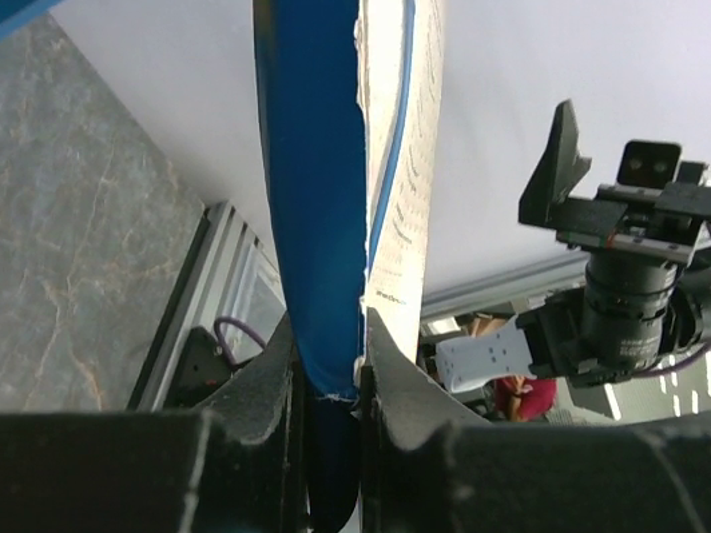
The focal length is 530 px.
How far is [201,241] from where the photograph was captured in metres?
0.63

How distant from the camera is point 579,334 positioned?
43.4 centimetres

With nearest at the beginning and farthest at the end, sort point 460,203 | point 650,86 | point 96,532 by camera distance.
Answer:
point 96,532
point 650,86
point 460,203

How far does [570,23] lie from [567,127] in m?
0.28

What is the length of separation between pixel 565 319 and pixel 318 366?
398 millimetres

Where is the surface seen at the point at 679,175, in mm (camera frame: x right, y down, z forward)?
(252, -71, 409)

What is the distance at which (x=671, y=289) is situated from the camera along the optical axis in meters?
0.37

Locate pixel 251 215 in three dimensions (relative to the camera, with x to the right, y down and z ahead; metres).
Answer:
(-0.145, -0.071, 0.726)

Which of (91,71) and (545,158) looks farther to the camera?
(91,71)

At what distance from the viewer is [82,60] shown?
20.21 inches

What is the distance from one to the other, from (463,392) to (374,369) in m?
0.57

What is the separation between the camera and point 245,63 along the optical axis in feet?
1.85

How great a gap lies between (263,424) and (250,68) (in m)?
0.56

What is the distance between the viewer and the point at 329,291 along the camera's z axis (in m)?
0.10

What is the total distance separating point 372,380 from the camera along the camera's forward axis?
9.3 cm

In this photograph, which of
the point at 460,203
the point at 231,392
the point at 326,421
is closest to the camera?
the point at 231,392

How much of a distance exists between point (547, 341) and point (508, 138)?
0.894ft

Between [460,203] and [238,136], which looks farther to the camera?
[460,203]

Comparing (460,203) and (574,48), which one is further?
(460,203)

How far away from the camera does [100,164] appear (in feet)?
1.63

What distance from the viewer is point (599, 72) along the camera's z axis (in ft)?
1.87

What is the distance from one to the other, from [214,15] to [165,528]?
0.58 m

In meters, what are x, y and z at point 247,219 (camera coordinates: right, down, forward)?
(-0.151, -0.066, 0.730)
